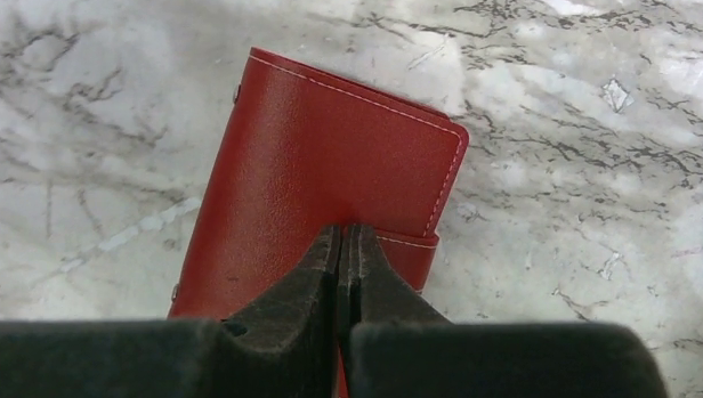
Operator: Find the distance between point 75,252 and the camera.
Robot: 0.248 metres
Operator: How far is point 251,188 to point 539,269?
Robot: 0.117 metres
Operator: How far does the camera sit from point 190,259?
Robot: 0.170 metres
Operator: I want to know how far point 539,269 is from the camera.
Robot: 0.196 metres
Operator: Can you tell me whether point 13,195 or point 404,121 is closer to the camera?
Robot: point 404,121
